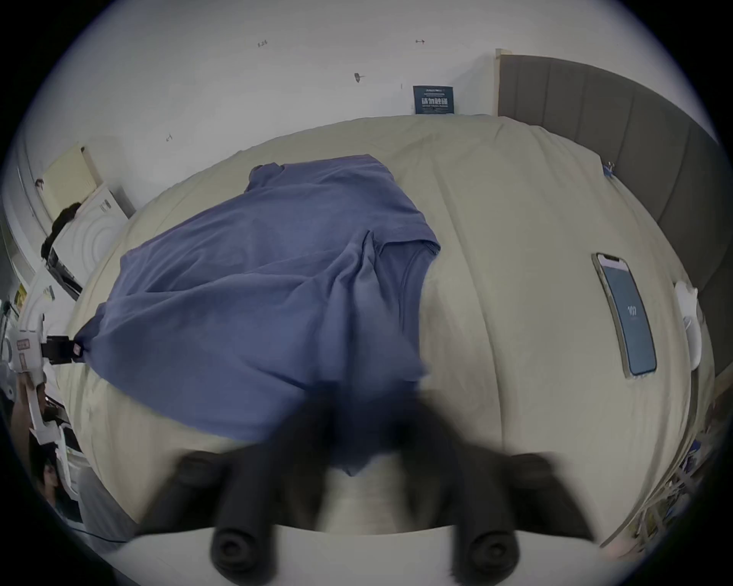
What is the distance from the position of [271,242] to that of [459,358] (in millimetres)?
262

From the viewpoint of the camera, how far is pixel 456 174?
27.1 cm

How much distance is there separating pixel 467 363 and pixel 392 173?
10.94 inches

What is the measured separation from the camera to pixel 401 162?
313mm

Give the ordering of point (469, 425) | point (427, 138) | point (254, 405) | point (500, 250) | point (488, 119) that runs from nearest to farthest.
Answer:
1. point (469, 425)
2. point (254, 405)
3. point (500, 250)
4. point (427, 138)
5. point (488, 119)

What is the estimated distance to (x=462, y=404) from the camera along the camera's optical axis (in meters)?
0.122

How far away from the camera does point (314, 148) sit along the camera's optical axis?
0.446 m

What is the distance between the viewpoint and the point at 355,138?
44.6 cm

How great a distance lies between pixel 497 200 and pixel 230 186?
0.531 metres

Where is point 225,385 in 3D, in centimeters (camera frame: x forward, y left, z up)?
(17.3, 14.0, -9.1)

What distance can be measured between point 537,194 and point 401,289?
0.264 metres

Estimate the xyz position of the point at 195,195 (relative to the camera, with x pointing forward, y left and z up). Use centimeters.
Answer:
(45.5, 49.5, 28.4)

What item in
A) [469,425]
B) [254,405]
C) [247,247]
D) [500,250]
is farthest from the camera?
[247,247]

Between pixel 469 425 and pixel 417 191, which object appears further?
pixel 417 191

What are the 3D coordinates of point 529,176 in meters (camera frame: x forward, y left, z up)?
(0.256, -0.267, 0.192)

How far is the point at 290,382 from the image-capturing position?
176 millimetres

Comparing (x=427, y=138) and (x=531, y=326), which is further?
(x=427, y=138)

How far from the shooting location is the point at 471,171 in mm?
275

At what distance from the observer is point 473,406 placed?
0.121 metres

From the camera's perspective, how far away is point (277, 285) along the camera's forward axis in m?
0.221

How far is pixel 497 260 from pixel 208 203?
1.795 ft

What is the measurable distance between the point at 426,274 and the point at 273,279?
0.159 metres

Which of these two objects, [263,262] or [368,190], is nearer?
[263,262]
